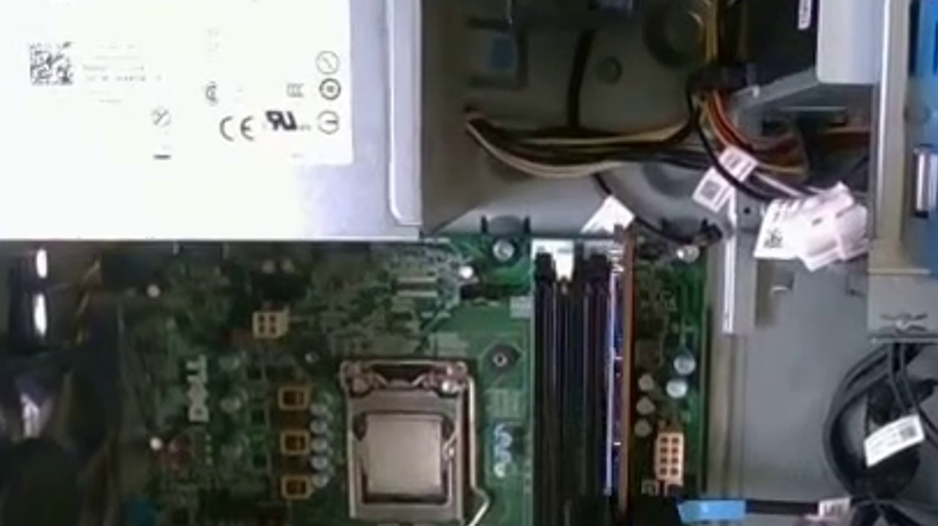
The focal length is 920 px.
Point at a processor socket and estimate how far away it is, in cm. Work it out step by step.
Position in the image: (406, 406)
Edge pixels: (407, 360), (407, 522)
Size in pixels = 522 - 360 = 162 px
Physical size: about 6.6 cm
Distance from the camera = focal length * physical size / size in pixels = 920 * 6.6 / 162 = 37.5 cm
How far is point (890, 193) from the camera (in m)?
0.209
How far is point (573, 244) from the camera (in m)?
0.356
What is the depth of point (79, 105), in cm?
21.2
